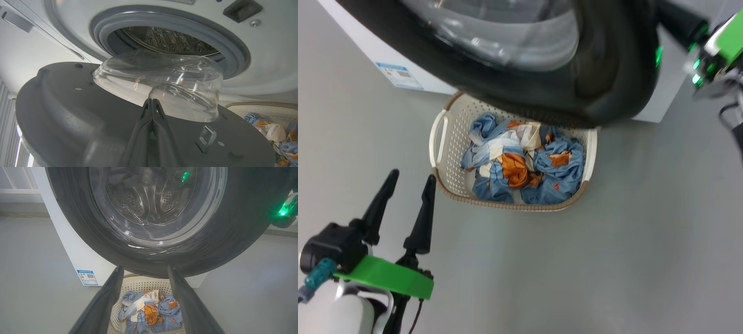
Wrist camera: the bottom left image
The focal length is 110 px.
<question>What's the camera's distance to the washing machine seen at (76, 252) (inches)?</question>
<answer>15.6in</answer>
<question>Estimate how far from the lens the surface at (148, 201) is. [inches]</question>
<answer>13.4in</answer>
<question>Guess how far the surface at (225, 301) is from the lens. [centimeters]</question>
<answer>53.0cm</answer>
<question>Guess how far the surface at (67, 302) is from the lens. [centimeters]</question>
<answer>46.7cm</answer>
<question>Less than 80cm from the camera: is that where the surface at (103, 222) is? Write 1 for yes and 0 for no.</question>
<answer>1</answer>
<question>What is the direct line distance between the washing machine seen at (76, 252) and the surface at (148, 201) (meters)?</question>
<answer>0.298m</answer>
